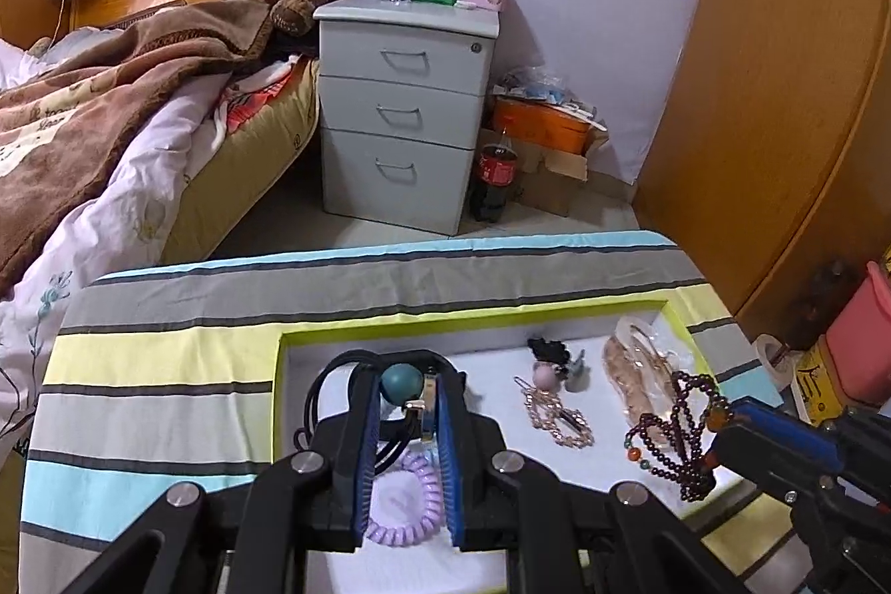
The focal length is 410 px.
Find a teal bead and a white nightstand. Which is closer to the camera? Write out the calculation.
Teal bead: pixel (401, 382), depth ≈ 11.6 cm
White nightstand: pixel (405, 69), depth ≈ 81.4 cm
Comparison: 11.6 < 81.4
Closer to the camera: teal bead
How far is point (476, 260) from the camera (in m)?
0.320
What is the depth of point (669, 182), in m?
1.026
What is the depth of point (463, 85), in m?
0.818
